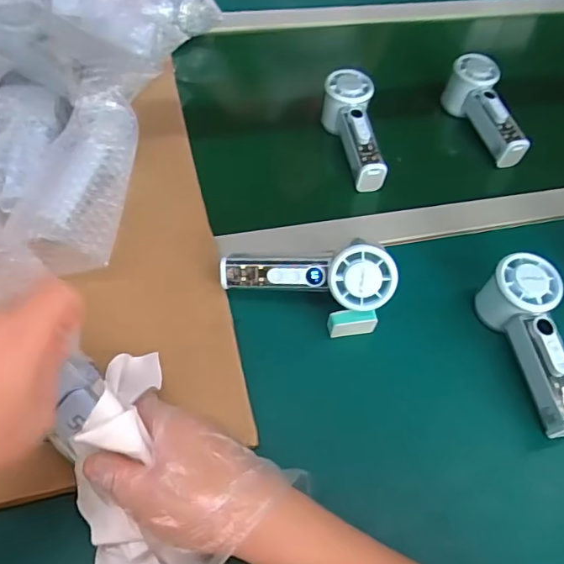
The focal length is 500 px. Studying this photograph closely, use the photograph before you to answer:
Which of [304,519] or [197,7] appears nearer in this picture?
[304,519]

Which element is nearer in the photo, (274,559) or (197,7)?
(274,559)

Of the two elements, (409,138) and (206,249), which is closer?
(206,249)

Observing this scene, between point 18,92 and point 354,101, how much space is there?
1.175 feet

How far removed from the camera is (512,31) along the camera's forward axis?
99.8 centimetres

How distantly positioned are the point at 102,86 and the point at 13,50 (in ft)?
0.392

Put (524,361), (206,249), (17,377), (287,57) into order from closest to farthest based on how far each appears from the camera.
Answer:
(17,377) < (524,361) < (206,249) < (287,57)

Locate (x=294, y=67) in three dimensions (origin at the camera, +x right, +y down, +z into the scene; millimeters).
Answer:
(35, -588, 1387)

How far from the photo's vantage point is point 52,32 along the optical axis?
522 mm

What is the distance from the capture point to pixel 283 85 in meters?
1.420

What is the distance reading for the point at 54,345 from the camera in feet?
0.950

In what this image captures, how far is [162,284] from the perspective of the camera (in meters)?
0.464

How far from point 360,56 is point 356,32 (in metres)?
0.057

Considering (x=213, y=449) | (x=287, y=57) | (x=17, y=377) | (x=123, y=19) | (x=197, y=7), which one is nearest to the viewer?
(x=17, y=377)

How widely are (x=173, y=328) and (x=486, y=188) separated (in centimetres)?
42.3

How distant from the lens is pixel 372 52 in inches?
50.15

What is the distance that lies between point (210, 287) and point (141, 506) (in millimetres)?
220

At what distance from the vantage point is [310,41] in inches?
52.77

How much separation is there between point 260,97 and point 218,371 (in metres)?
1.253

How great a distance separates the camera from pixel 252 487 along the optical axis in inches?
11.09

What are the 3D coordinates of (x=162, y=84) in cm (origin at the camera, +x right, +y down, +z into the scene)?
(-15.4, -25.5, 65.7)

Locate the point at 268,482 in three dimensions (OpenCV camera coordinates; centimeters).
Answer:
(-0.8, 11.4, 28.7)

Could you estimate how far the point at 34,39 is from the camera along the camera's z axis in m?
0.525
